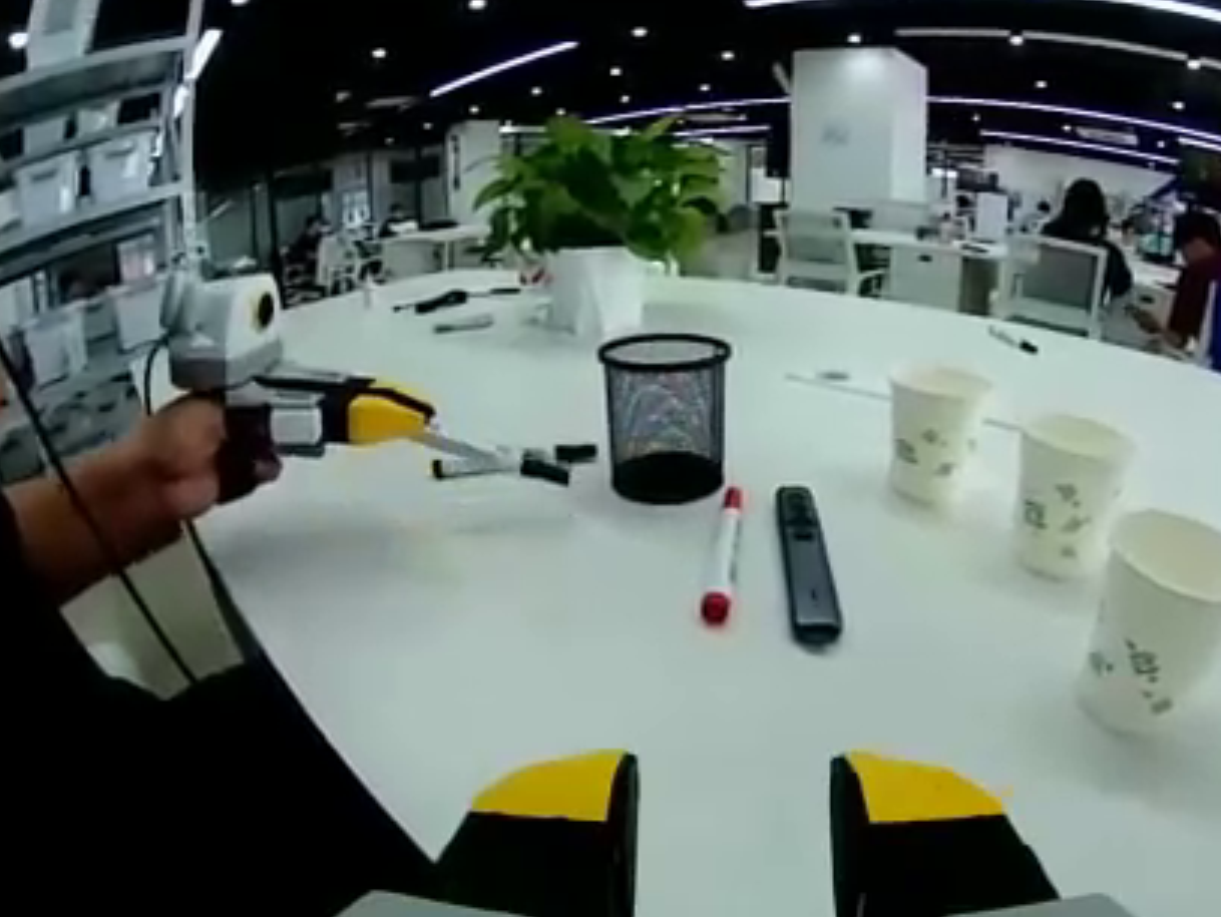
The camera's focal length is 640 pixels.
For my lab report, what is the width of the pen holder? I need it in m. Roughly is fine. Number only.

0.08

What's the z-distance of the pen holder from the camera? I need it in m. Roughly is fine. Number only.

0.39

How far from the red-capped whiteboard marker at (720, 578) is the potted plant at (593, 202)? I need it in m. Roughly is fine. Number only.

0.64

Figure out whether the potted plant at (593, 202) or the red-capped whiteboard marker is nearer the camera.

red-capped whiteboard marker

